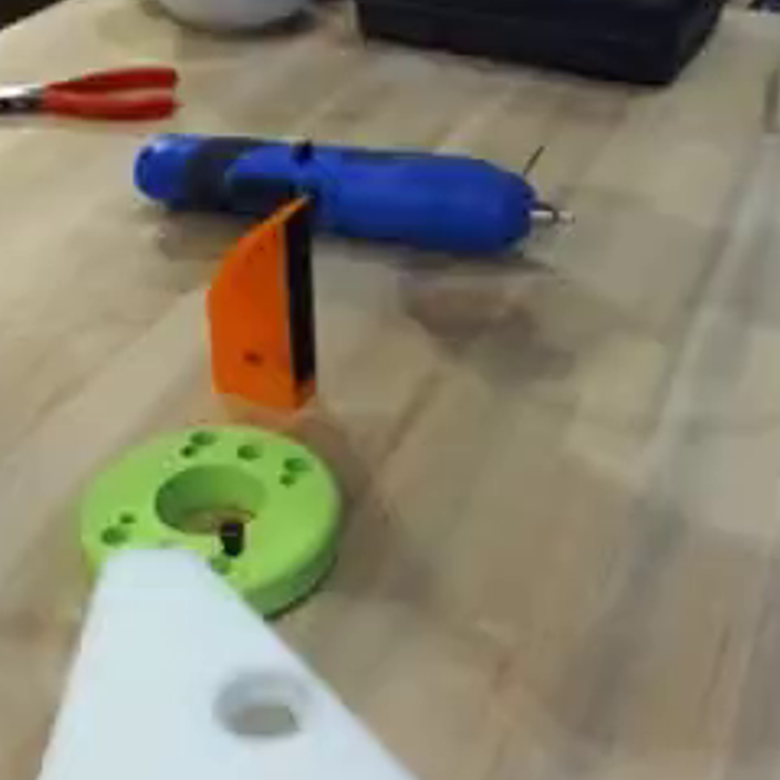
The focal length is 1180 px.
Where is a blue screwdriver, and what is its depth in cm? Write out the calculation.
Location: (401, 196)
Endpoints: (139, 159), (544, 217)
Size in pixels = sqrt((544 - 139)^2 + (217 - 159)^2) = 409 px
Real size ≈ 21.0 cm
Depth = focal length * real size / size in pixels = 1180 * 21.0 / 409 = 60.6 cm
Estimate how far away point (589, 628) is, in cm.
38.8
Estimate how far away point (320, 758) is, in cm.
12.7
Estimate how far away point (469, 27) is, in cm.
80.5
